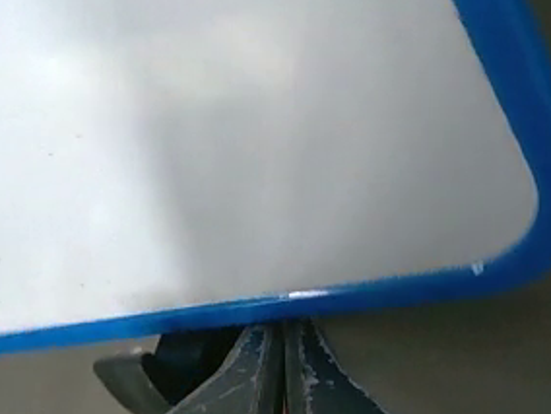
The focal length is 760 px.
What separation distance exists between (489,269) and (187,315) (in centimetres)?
6.1

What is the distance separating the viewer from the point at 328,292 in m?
0.134

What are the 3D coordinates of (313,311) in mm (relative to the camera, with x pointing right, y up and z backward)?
(7, -19, -137)

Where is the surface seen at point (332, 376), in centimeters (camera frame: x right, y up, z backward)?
(0.8, -2.4, -10.9)

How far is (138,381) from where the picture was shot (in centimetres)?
16.1

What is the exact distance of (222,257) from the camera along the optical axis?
14.1 cm

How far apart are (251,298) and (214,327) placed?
0.043ft

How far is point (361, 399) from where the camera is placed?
101 millimetres

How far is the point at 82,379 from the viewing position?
0.634 ft

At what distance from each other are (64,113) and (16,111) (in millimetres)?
10

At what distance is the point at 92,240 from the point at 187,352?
30 millimetres

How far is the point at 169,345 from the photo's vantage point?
6.19 inches

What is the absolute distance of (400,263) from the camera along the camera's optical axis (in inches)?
4.98

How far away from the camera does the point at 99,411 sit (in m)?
0.192

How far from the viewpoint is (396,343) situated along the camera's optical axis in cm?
14.5

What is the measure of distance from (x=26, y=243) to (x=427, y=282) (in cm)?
8.4

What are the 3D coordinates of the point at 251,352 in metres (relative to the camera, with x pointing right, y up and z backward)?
(-0.004, -0.023, -0.120)

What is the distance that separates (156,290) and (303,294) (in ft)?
0.106
